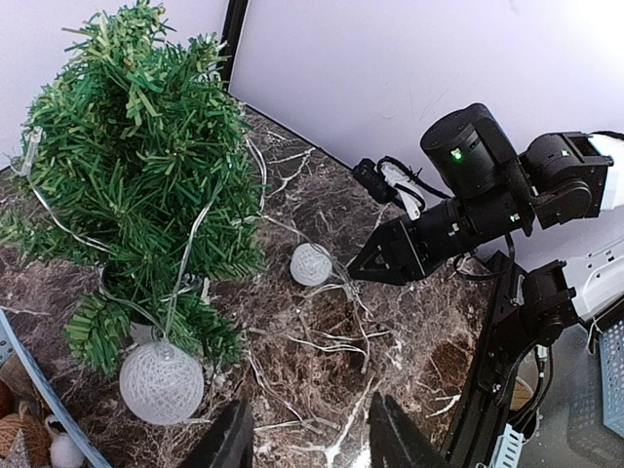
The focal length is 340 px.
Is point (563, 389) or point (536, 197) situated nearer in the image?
point (536, 197)

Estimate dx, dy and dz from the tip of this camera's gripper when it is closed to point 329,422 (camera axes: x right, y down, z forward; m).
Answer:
(0.023, 0.135, 0.210)

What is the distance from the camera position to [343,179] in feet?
1.894

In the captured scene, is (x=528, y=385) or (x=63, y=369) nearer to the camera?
(x=63, y=369)

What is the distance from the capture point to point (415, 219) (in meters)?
0.328

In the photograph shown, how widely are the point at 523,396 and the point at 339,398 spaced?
0.291 meters

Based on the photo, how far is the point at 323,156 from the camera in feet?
1.994

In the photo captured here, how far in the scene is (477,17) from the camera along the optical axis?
1.309ft

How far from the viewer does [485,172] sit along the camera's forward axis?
246mm

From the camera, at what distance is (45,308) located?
0.281 meters

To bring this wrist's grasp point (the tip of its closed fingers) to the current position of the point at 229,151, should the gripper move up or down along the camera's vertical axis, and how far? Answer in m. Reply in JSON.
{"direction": "up", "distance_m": 0.094}

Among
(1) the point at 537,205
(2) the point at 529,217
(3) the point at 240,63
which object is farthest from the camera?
(3) the point at 240,63

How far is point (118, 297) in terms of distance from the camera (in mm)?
181

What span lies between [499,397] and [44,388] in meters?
0.492

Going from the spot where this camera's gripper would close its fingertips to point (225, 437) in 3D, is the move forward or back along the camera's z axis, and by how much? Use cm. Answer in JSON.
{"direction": "back", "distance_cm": 2.2}

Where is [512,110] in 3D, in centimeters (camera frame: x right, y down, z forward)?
(34.1, -20.3, 44.8)

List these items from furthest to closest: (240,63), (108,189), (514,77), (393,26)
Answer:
(240,63)
(393,26)
(514,77)
(108,189)

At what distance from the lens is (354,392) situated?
33.1cm

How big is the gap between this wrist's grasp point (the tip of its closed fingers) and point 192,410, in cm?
10.7

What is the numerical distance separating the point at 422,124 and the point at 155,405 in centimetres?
57.8

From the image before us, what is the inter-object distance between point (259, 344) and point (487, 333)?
33.2cm

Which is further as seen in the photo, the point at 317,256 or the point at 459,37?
the point at 459,37

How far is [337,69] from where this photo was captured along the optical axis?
0.589 m

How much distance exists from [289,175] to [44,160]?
1.416 ft

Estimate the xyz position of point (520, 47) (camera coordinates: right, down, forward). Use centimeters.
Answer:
(33.5, -29.0, 38.5)

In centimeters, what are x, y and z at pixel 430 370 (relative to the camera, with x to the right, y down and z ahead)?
(15.7, 16.8, 37.2)

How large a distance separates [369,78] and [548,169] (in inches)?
16.56
